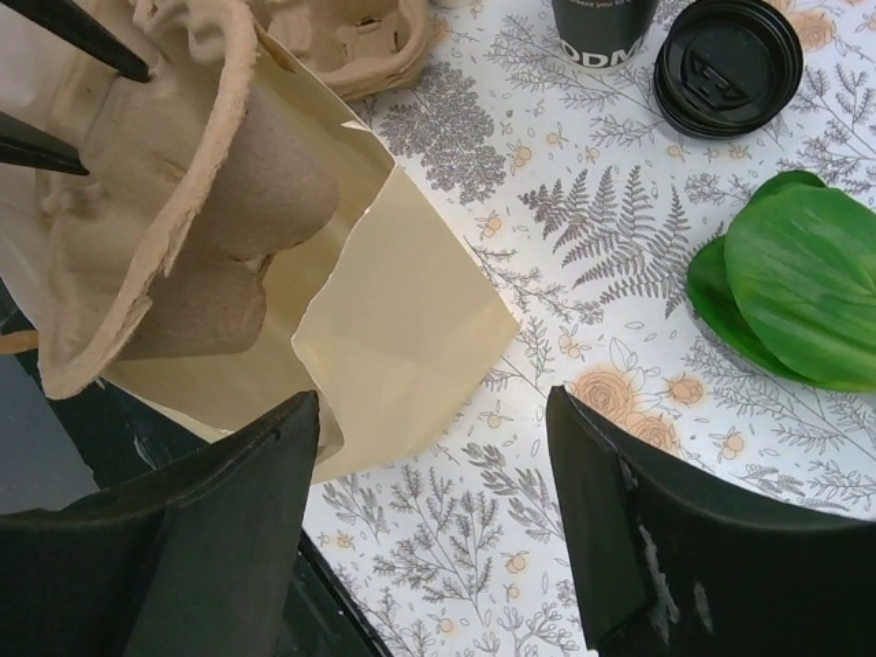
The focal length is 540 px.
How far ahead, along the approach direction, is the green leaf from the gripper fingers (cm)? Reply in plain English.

Estimated 13.5 centimetres.

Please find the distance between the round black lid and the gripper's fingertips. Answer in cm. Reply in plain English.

35.8 centimetres in a straight line.

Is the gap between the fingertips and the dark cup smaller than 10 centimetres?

no

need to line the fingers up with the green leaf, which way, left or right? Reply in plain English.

My answer: right.

